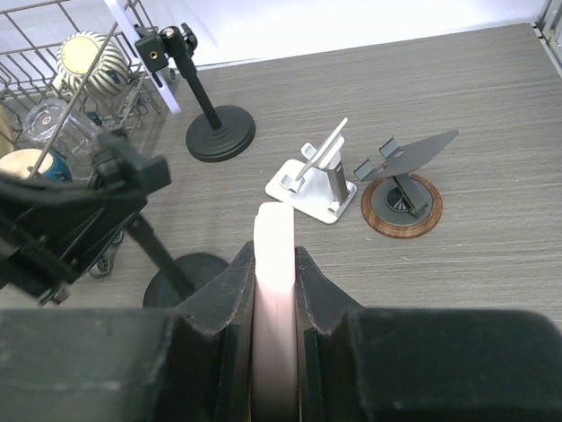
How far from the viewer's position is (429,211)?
1.313 feet

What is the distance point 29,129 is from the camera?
450 mm

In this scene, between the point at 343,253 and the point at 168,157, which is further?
the point at 168,157

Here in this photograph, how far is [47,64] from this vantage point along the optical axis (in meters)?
0.677

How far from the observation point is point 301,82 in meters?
0.590

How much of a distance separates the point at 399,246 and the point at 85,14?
0.651m

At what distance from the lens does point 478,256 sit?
37.3 centimetres

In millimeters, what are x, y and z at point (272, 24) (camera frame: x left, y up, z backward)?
(15, 335, -627)

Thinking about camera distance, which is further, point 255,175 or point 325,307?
point 255,175

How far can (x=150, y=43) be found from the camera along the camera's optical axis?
15.00 inches

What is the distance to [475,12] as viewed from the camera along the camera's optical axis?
0.588 m

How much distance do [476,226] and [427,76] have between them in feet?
0.884

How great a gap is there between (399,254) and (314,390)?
0.358 m

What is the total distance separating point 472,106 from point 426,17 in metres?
0.218

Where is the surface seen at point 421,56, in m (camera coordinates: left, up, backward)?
(-0.229, 0.251, -0.567)

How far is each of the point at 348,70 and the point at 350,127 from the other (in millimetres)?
134

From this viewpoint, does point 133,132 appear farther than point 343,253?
Yes

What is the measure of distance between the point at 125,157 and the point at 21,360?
0.240 m

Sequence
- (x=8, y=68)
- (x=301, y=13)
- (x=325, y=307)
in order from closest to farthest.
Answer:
(x=325, y=307) < (x=301, y=13) < (x=8, y=68)

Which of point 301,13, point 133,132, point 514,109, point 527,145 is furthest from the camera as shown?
point 301,13

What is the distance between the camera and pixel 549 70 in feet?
1.630

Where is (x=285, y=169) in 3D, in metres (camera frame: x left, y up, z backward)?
(-0.006, 0.056, -0.482)

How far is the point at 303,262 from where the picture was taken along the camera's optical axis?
0.383 ft
